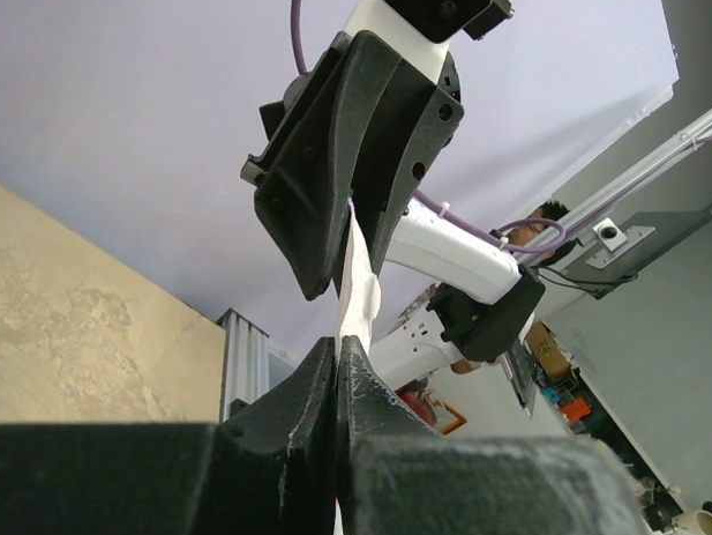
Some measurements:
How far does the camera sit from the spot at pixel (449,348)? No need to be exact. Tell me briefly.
525 millimeters.
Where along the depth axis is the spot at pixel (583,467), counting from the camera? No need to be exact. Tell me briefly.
Roughly 32 millimeters from the viewpoint.
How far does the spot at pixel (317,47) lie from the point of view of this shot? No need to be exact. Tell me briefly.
620 millimeters or so.
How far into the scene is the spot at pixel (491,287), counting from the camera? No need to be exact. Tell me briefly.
469 millimeters, roughly.
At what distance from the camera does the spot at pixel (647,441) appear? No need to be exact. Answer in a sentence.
The spot at pixel (647,441) sits about 2525 millimeters away.
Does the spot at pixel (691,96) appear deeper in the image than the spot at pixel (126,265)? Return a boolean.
true
